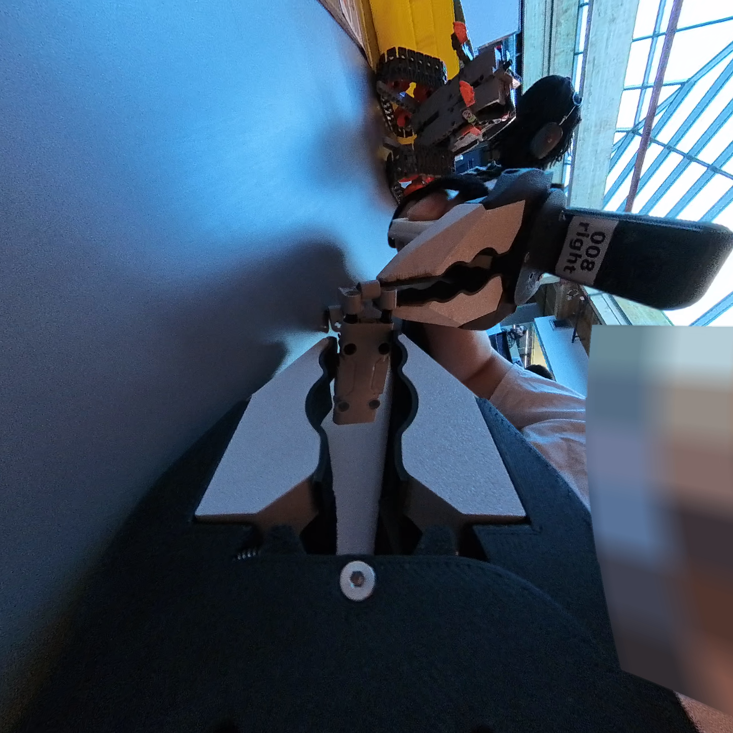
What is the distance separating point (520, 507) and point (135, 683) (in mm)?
68

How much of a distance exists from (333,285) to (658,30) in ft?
25.00

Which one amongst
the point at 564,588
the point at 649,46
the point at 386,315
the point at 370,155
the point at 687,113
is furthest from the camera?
the point at 687,113

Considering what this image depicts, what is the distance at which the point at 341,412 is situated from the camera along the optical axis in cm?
14.9

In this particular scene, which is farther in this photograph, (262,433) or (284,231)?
(284,231)

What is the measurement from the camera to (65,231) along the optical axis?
0.216 feet

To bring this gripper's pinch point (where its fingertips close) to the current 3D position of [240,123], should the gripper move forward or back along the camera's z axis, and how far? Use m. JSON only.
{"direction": "back", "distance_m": 0.027}

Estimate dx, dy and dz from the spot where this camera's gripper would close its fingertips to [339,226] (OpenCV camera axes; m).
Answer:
(-0.018, -0.086, 0.067)

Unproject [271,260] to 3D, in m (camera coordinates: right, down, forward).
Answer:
(-0.042, -0.047, 0.136)

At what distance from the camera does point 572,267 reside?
0.21m

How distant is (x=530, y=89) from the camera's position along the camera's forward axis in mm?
1036

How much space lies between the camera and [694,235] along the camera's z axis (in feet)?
0.50

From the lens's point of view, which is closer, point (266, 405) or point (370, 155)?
point (266, 405)

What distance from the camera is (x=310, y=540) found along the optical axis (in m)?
0.14

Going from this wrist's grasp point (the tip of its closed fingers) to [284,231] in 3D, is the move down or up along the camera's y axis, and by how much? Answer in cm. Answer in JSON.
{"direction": "up", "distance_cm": 5.1}

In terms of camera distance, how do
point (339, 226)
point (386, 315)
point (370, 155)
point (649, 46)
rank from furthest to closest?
point (649, 46)
point (370, 155)
point (339, 226)
point (386, 315)

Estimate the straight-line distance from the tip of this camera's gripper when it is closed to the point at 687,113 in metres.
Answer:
8.21

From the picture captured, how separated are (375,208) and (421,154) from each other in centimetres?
12.5

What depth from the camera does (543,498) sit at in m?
0.07

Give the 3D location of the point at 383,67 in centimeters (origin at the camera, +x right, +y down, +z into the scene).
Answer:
(2.0, -36.8, 37.7)

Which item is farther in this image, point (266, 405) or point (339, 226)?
point (339, 226)

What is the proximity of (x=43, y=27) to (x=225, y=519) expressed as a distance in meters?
0.11

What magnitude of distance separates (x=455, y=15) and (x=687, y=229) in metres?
0.74

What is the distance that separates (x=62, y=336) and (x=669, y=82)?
829.0cm

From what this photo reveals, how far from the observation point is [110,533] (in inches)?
2.65

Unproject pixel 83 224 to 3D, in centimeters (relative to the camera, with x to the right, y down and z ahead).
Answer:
(-6.4, -3.2, 6.9)

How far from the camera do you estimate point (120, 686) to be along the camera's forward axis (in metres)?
0.04
